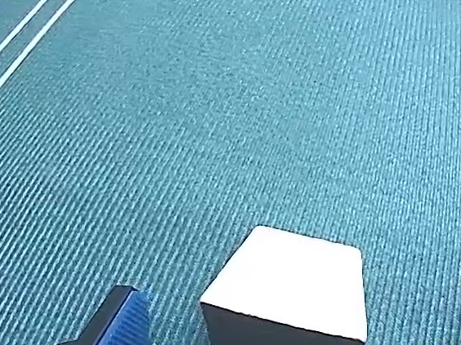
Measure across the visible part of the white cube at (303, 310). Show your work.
True size ≈ 3.2 cm
Edge pixels: (206, 288), (367, 326)
Size in pixels = sqrt((367 - 206)^2 + (326 - 288)^2) = 165 px
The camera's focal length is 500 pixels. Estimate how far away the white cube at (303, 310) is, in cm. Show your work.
Distance from the camera = focal length * true size / size in pixels = 500 * 3.2 / 165 = 9.7 cm
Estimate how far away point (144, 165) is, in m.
0.15
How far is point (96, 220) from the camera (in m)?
0.14
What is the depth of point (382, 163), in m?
0.16
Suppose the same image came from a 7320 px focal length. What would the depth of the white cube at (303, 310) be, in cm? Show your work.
Distance from the camera = focal length * true size / size in pixels = 7320 * 3.2 / 165 = 142.0 cm
